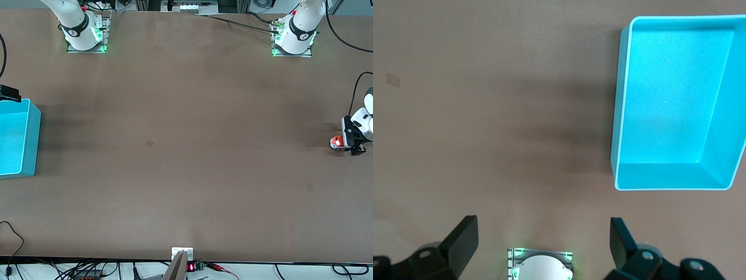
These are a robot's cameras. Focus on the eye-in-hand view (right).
Looking at this photo, what's the depth of the blue box at (x=676, y=99)?
Answer: 49.0 cm
What left-right and up-down translation of the end effector aligns it with the blue box at (x=676, y=99), leaving depth alone?
Answer: right: 26.7 cm, then up: 11.2 cm
